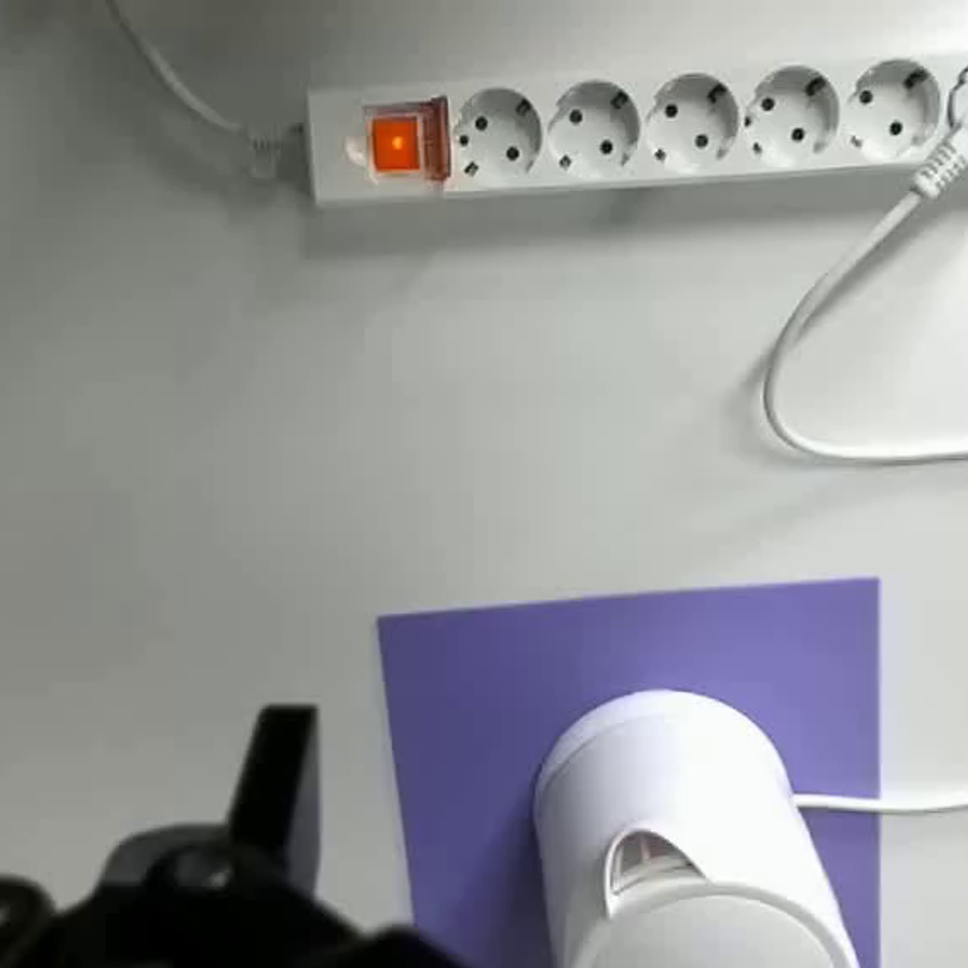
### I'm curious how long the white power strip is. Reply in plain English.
Around 277 millimetres, longest side.

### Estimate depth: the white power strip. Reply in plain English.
About 550 millimetres.

